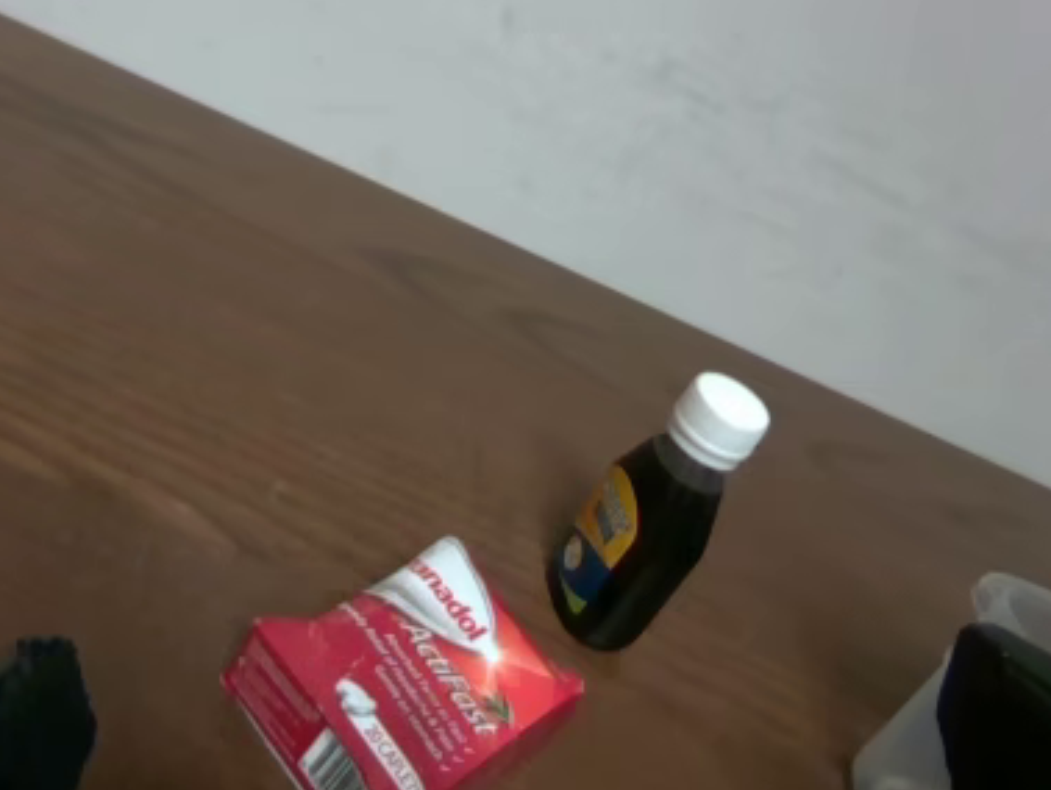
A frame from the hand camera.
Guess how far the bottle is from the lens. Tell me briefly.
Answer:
Looking through the camera, the bottle is about 32.5 centimeters away.
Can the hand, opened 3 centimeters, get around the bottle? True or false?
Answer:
false
